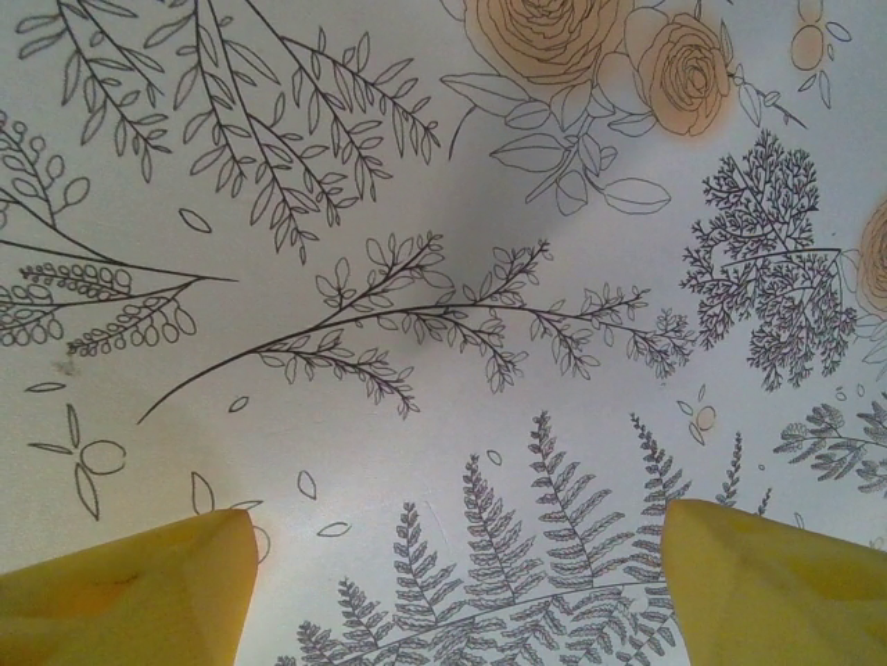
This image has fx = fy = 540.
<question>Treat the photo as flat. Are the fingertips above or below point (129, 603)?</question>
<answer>Above.</answer>
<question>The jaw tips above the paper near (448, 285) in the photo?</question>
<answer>No.</answer>
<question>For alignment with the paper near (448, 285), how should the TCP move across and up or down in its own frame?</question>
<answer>Left by 0.2 cm, up by 3.2 cm.</answer>
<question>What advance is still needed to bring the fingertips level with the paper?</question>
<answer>3.7 cm.</answer>
